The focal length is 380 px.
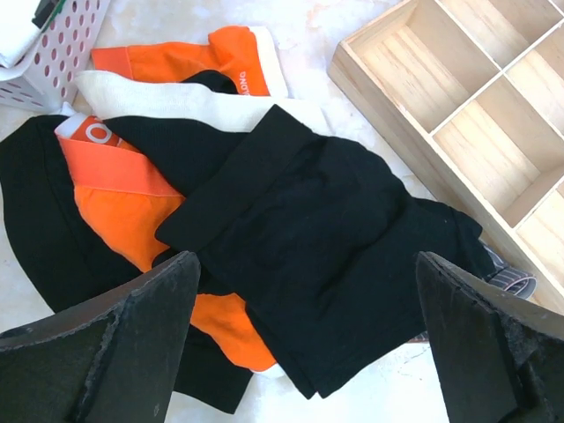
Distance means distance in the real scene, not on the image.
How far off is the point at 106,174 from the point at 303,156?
0.461 ft

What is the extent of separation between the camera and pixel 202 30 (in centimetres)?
37.7

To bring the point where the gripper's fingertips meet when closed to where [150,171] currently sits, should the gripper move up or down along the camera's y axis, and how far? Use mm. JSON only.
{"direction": "up", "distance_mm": 48}

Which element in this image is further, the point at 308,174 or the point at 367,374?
the point at 367,374

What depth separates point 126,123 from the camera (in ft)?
0.94

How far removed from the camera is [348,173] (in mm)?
282

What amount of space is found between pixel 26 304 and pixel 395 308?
285 mm

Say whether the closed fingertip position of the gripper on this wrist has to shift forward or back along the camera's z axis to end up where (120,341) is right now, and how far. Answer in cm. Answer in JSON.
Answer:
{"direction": "back", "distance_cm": 5.8}

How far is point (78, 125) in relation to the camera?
29.8 centimetres

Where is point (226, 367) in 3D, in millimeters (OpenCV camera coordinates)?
(-41, 119, 291)

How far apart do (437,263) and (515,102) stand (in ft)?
1.02

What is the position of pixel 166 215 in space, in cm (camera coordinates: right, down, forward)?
(-8.0, 0.3, 27.2)

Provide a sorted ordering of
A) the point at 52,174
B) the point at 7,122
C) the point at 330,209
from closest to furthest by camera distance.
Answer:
the point at 330,209, the point at 52,174, the point at 7,122

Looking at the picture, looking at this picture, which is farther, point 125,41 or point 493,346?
point 125,41

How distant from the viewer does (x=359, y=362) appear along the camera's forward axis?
28.4cm

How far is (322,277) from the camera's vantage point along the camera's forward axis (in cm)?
27.0

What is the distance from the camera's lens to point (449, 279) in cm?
11.2

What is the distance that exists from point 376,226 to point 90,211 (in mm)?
197

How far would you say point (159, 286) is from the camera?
11.4 centimetres

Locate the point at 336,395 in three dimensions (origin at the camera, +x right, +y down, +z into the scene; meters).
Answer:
(0.046, 0.154, 0.315)

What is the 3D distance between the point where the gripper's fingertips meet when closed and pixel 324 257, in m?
0.12

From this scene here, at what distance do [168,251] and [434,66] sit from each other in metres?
0.33

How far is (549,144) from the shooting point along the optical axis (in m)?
0.35

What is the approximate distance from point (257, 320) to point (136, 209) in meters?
0.12

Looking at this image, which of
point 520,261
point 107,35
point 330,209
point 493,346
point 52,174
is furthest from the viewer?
point 107,35

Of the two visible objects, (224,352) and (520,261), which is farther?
(520,261)

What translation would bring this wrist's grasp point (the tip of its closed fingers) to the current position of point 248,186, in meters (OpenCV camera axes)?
(-0.033, -0.037, 0.124)
